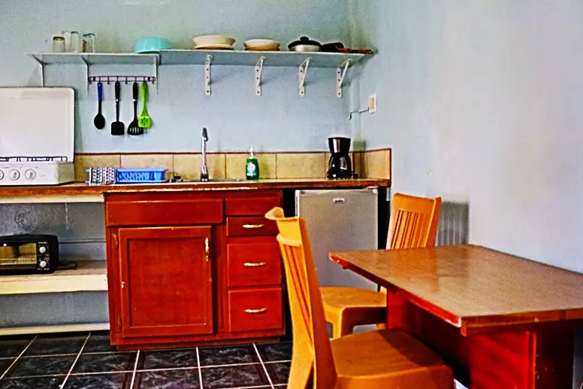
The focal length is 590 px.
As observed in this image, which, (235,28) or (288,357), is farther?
(235,28)

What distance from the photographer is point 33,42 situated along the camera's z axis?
3.63 m

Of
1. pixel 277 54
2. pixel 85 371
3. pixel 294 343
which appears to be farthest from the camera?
pixel 277 54

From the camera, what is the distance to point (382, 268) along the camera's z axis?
1.72 meters

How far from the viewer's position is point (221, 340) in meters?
3.22

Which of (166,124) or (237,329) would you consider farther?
(166,124)

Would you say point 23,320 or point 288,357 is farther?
point 23,320

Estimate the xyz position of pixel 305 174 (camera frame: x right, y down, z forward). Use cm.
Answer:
(9, -14, 394)

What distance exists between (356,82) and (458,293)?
8.90 ft

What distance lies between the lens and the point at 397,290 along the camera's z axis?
146 cm

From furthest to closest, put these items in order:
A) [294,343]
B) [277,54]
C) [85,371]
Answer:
[277,54], [85,371], [294,343]

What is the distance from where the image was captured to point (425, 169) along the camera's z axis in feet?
9.38

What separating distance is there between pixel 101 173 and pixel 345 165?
1.48m

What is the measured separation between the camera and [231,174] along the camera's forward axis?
3861 mm

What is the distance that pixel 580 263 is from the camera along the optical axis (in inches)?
67.3

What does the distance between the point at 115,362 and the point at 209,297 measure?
57 cm

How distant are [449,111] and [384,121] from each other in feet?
2.85

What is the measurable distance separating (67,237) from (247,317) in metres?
1.31

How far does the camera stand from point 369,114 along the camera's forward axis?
370 centimetres

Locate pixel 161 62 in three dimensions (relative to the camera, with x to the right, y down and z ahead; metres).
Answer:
(-0.82, -0.83, 3.71)

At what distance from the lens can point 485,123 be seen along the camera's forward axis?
2.28 m

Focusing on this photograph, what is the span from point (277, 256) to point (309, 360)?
63.2 inches

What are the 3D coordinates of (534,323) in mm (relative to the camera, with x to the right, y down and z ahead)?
(515, 274, 1246)
